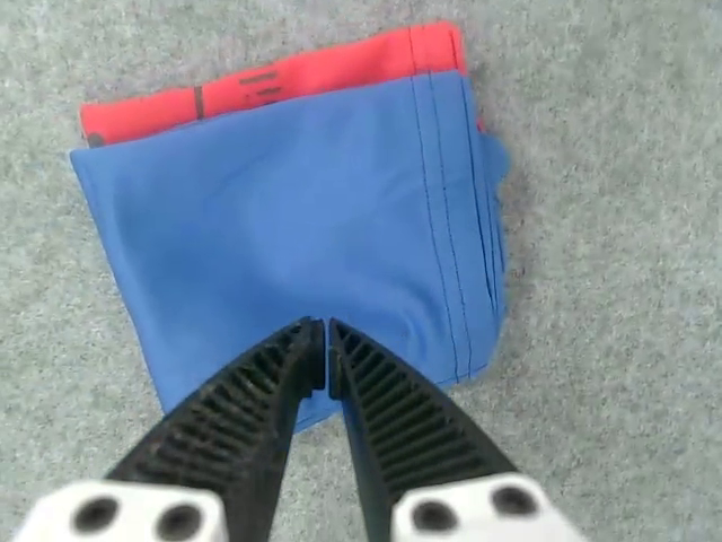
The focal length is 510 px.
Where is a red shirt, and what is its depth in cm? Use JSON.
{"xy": [283, 73], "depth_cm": 22.4}
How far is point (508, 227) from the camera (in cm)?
25.8
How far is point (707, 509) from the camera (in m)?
0.282
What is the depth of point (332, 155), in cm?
21.0
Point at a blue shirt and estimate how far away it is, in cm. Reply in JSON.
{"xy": [304, 226], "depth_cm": 21.5}
